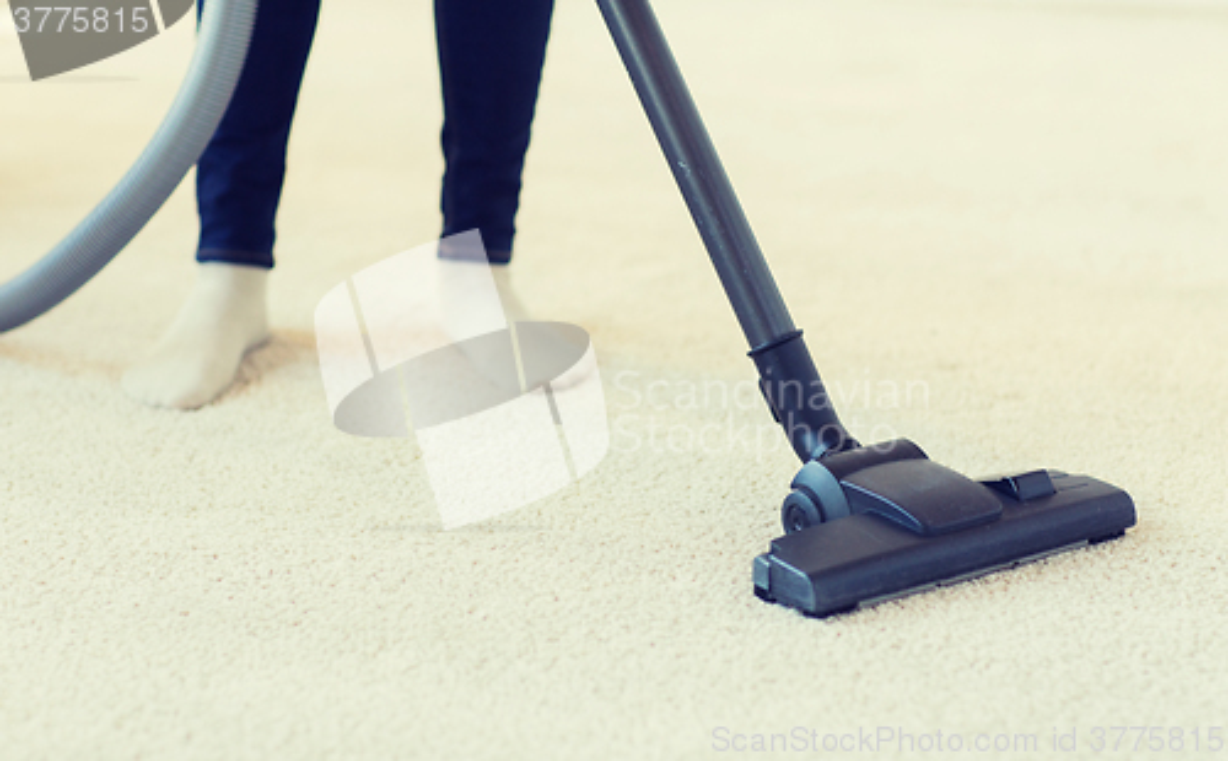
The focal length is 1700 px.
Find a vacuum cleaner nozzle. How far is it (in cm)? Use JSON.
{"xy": [922, 529], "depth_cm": 113.5}
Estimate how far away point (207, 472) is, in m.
1.35
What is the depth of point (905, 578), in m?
1.12
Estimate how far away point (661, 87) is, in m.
1.26
